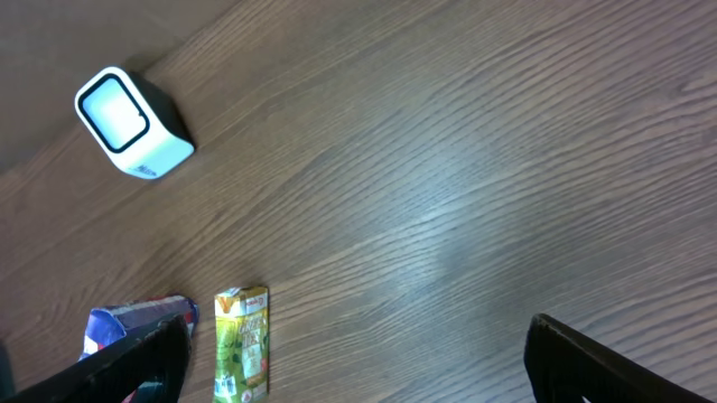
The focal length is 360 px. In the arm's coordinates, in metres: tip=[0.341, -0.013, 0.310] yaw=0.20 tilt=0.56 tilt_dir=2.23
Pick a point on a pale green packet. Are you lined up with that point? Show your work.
Pale green packet: at (240, 302)
Going straight down, the gripper lands at: (432, 251)
Gap right in the picture ≈ -0.207 m
Gap up in the picture ≈ -0.060 m
Picture right, in the arm's axes = (cos(yaw), sin(yaw)) = (cos(0.20), sin(0.20)) = (0.980, 0.199)
Picture up, in the arm's axes = (-sin(yaw), cos(yaw)) = (-0.199, 0.980)
Move = gap right × picture right + gap up × picture up = -0.207 × (0.980, 0.199) + (-0.060) × (-0.199, 0.980) = (-0.191, -0.100) m
Target = tip + move = (0.341, -0.013) + (-0.191, -0.100) = (0.150, -0.113) m
Distance to move = √((-0.191)² + (-0.100)²) = 0.216 m
Lined up (within 0.02 m)? 0.216 ≥ 0.02, so no
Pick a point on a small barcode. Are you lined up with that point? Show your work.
Small barcode: at (225, 385)
Going straight down, the gripper lands at: (432, 251)
Gap right in the picture ≈ -0.215 m
Gap up in the picture ≈ -0.146 m
Picture right, in the arm's axes = (cos(yaw), sin(yaw)) = (cos(0.20), sin(0.20)) = (0.980, 0.199)
Picture up, in the arm's axes = (-sin(yaw), cos(yaw)) = (-0.199, 0.980)
Move = gap right × picture right + gap up × picture up = -0.215 × (0.980, 0.199) + (-0.146) × (-0.199, 0.980) = (-0.182, -0.186) m
Target = tip + move = (0.341, -0.013) + (-0.182, -0.186) = (0.159, -0.199) m
Distance to move = √((-0.182)² + (-0.186)²) = 0.260 m
Lined up (within 0.02 m)? 0.260 ≥ 0.02, so no
